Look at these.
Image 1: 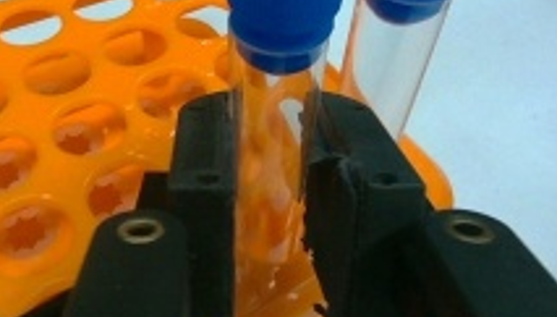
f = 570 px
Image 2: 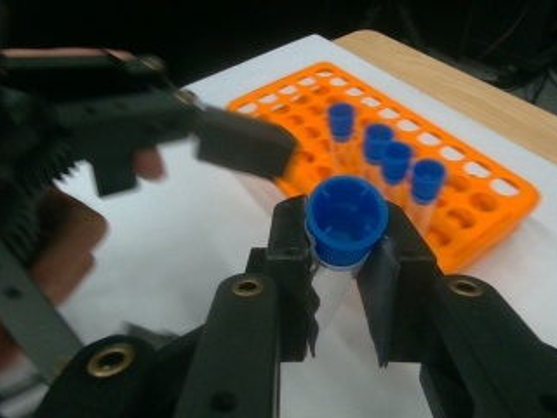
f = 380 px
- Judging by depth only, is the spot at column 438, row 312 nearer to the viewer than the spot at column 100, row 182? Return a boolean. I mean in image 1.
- True
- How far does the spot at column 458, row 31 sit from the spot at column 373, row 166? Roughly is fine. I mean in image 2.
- 136cm
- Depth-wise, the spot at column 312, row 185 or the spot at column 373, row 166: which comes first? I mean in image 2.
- The spot at column 373, row 166 is nearer the lens.
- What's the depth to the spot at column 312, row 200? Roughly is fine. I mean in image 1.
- I'd say 9cm.
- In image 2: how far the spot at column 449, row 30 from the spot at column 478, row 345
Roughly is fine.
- roughly 152cm
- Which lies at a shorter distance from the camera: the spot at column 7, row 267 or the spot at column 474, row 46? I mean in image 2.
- Going with the spot at column 7, row 267.
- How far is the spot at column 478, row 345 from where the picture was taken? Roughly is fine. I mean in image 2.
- About 5cm from the camera.
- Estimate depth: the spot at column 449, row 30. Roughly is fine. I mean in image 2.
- Roughly 130cm from the viewpoint.
